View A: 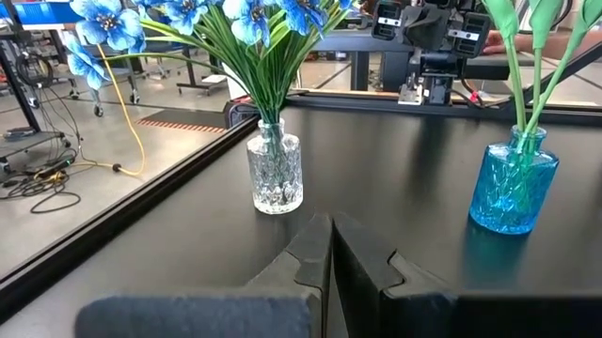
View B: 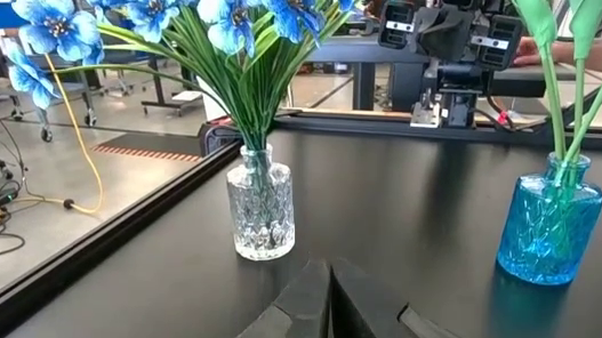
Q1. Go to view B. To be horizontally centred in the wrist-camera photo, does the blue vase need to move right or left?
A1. left

